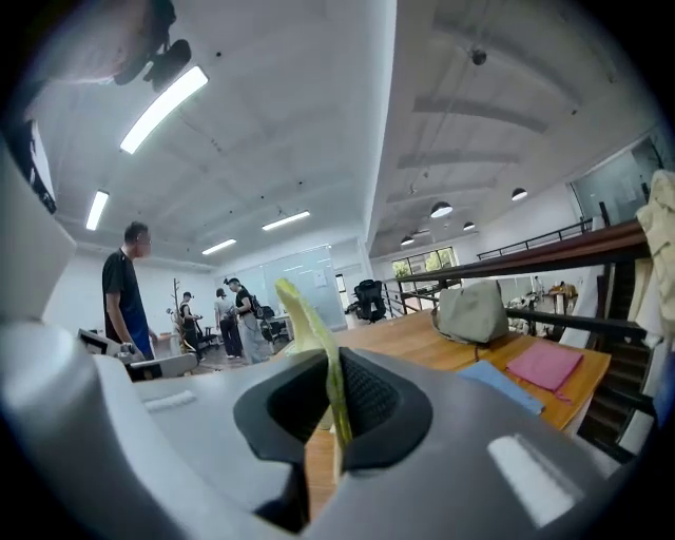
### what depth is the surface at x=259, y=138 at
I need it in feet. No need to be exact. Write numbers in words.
Seven feet

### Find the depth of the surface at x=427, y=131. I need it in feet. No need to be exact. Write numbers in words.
Eight feet

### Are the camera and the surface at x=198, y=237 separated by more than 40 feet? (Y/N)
N

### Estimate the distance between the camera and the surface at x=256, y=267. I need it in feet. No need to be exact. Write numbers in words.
Sixteen feet

